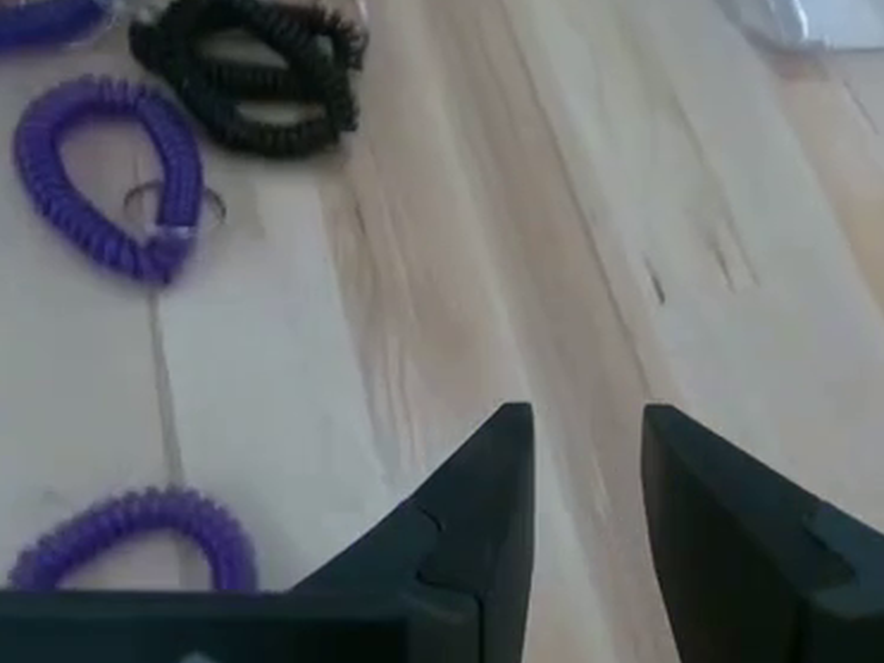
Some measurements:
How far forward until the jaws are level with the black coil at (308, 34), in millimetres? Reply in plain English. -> Ignoring sideways offset, the black coil at (308, 34) is ahead of the fingertips along the tool axis by 129 millimetres.
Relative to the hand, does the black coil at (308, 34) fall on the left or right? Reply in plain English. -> To line up with the black coil at (308, 34), the gripper must shift left.
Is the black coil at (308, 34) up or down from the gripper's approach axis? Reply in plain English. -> For pointing at the black coil at (308, 34), the required vertical shift in gripper coordinates is up.
